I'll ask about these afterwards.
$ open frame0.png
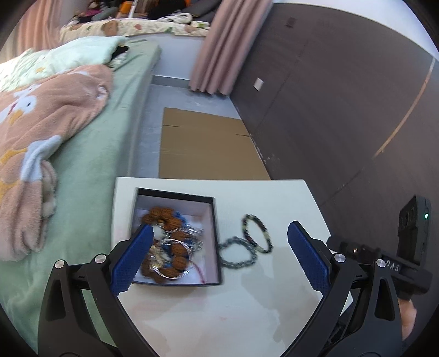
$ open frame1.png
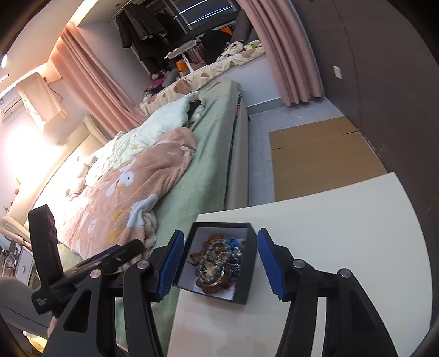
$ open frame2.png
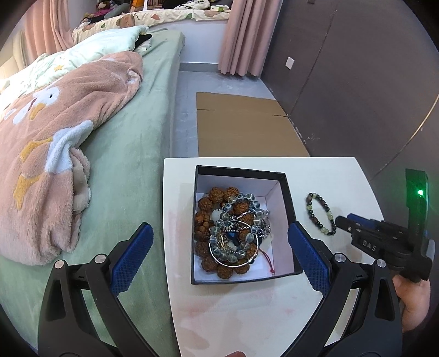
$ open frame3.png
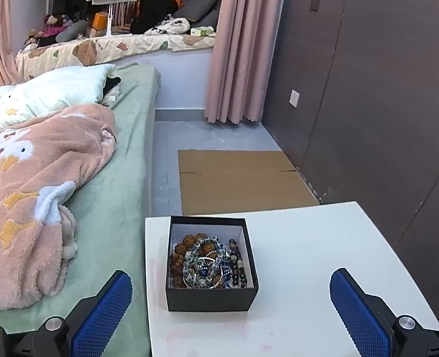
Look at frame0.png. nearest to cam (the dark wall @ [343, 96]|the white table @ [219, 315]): The white table.
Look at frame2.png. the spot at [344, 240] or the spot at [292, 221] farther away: The spot at [344, 240].
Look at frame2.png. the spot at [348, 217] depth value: 20.7 cm.
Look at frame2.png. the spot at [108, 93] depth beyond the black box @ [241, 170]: 10.4 cm.
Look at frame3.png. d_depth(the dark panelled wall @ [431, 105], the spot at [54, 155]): 12.1 cm.
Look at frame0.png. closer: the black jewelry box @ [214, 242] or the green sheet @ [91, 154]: The black jewelry box.
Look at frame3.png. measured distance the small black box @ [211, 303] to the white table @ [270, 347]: 9.5 cm.
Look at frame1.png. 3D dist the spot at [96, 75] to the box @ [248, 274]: 229.7 cm.
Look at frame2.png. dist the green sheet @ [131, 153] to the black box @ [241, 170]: 18.2 cm.
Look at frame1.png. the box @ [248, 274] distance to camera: 22.2 cm.
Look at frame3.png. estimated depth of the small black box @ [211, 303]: 27.1 cm.
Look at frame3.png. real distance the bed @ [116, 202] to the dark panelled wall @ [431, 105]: 92.8 cm.
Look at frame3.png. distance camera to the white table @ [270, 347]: 24.9 cm.
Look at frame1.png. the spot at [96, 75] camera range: 123.7 cm.
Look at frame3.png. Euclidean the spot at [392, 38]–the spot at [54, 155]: 113.5 cm.
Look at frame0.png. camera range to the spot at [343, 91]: 57.6 cm.
